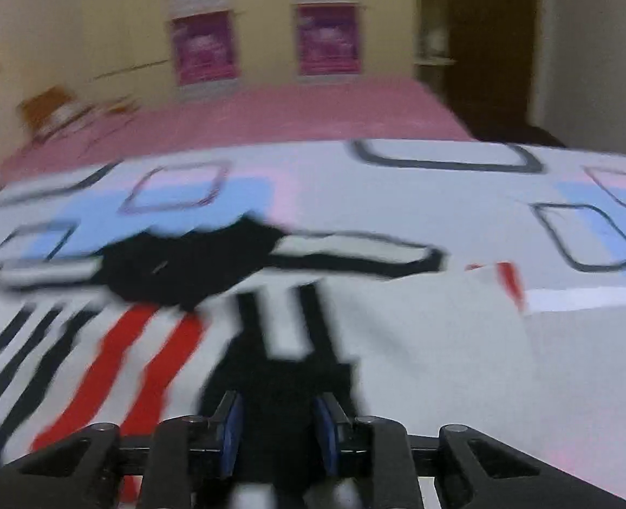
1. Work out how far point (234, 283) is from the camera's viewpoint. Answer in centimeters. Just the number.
27.4
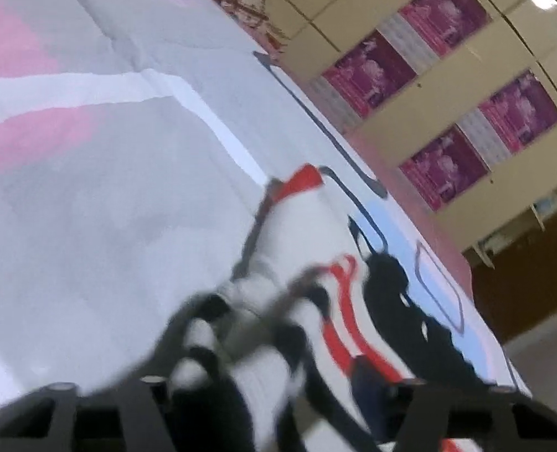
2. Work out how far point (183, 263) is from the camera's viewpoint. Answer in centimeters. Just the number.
15.7
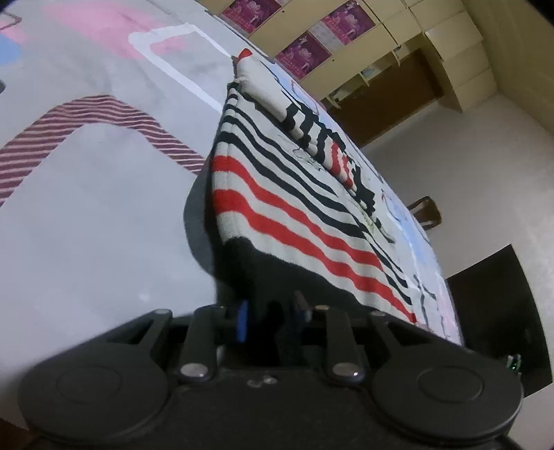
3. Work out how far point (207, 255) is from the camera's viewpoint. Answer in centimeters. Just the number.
14.7
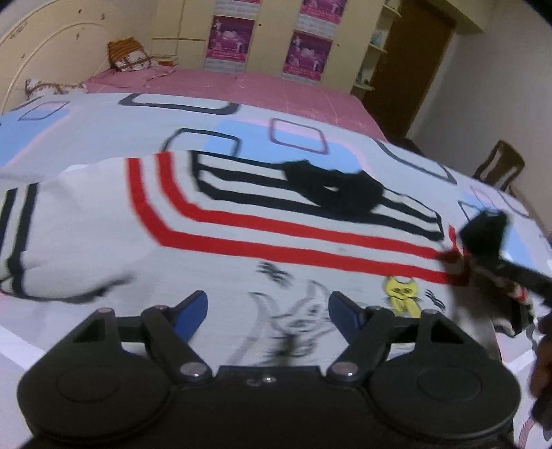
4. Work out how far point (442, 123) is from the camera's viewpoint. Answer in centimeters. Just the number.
242.4
